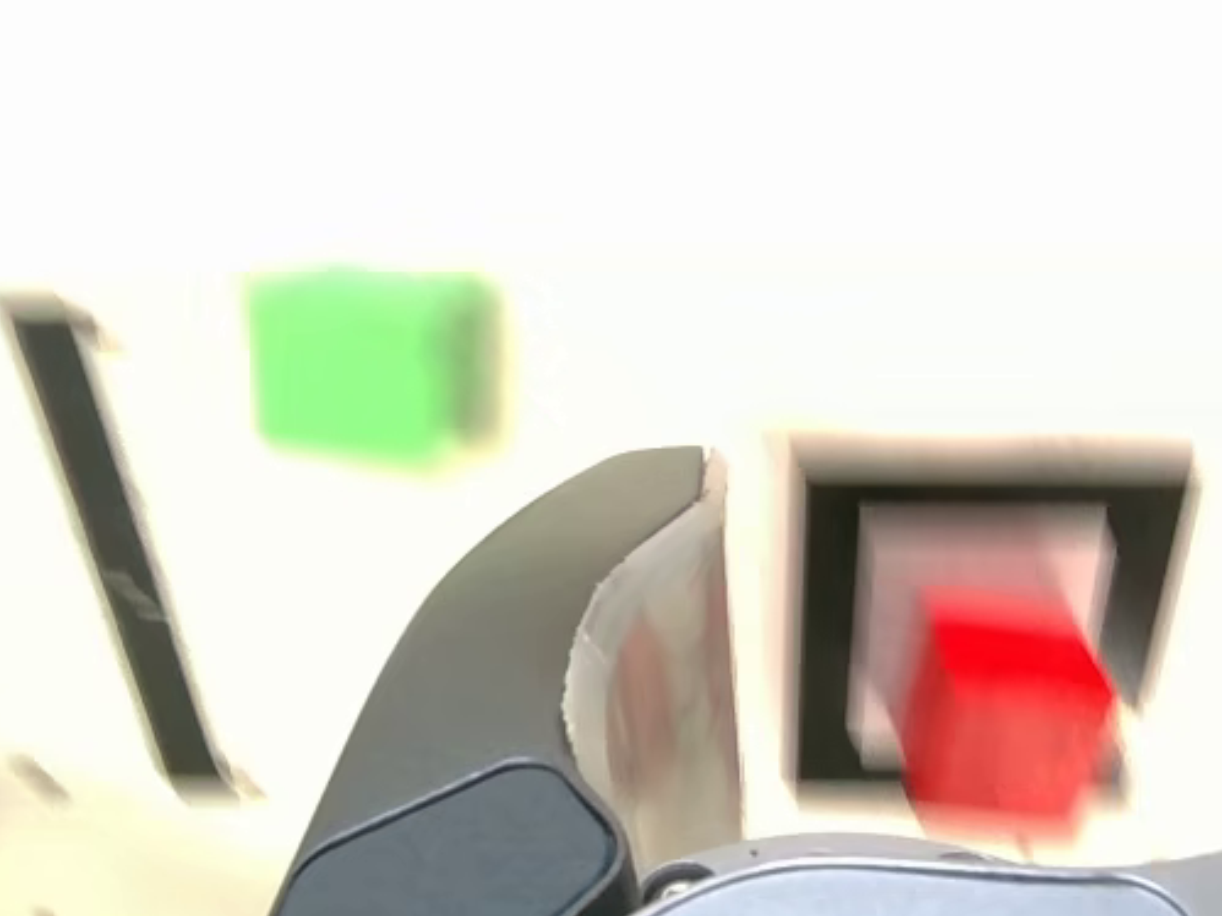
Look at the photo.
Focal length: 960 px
With the camera held level facing south, which way from centre lies the red cube @ (995, 706), east or west? -> west
Would a person facing the camera need to reach to their left to get the red cube @ (995, 706)? -> yes
With columns numbered from the left edge, is the column shift that would bring the green cube @ (373, 363) to the centre positive or negative? -> positive
